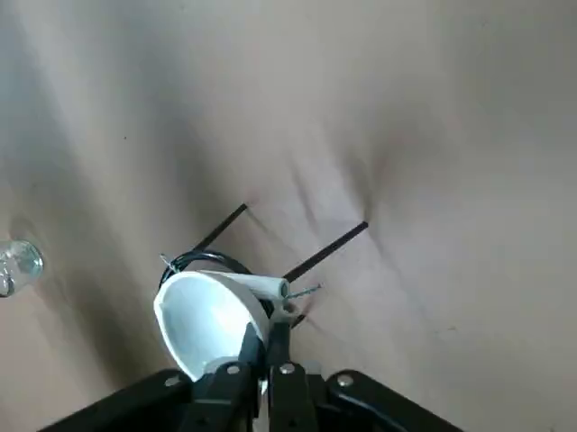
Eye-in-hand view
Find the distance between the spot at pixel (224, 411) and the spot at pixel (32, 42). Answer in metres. Approximately 0.459 m
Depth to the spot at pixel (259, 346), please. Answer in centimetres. Approximately 12.6 cm
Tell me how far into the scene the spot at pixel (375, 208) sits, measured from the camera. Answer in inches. Approximately 10.5 in
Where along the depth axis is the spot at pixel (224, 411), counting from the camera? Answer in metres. Approximately 0.082 m
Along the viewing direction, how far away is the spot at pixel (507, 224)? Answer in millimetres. Approximately 233 mm
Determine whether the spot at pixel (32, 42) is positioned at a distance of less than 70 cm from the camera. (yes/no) Yes
